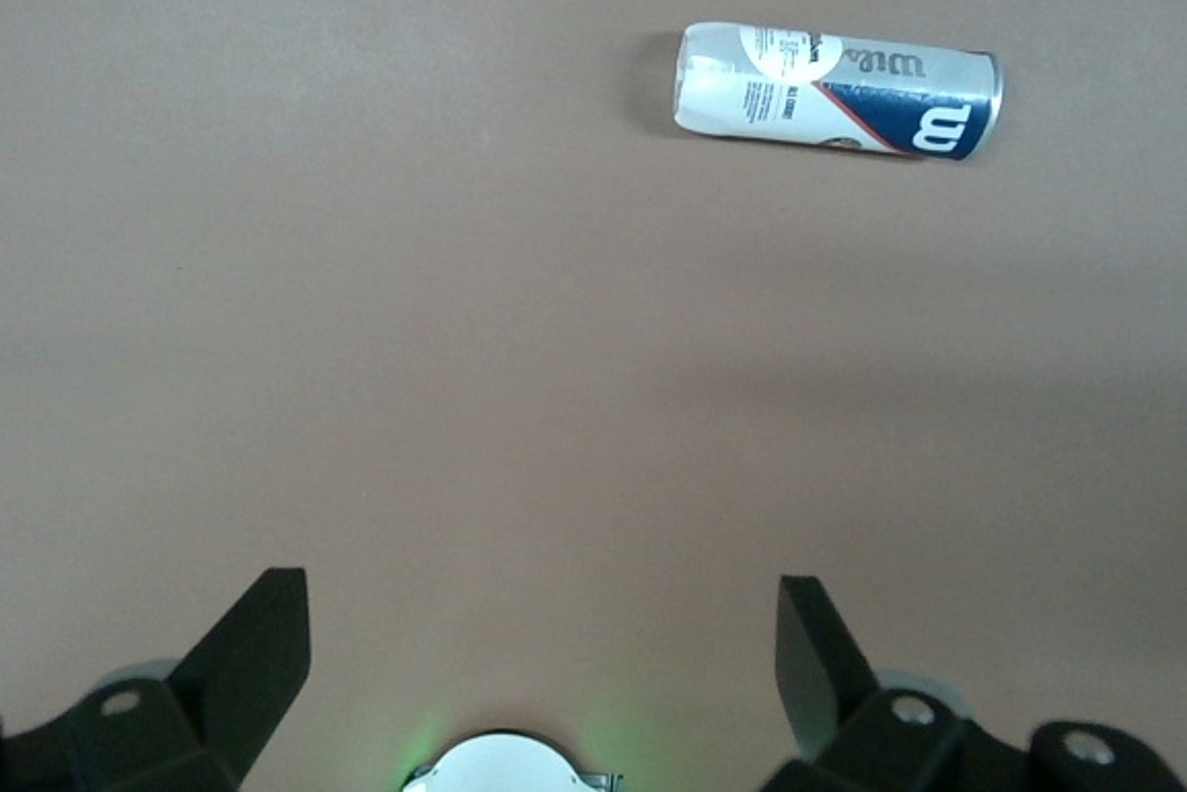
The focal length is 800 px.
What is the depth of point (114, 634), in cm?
70.4
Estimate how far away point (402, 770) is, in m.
0.735
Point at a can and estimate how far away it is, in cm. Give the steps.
Location: (756, 83)
Endpoints: (678, 74), (999, 108)
Size in the image = √((999 − 678)² + (108 − 74)²) = 323 px
True size ≈ 21.6 cm
Distance = focal length × true size / size in the image = 800 × 21.6 / 323 = 53.5 cm
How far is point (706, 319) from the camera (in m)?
0.635
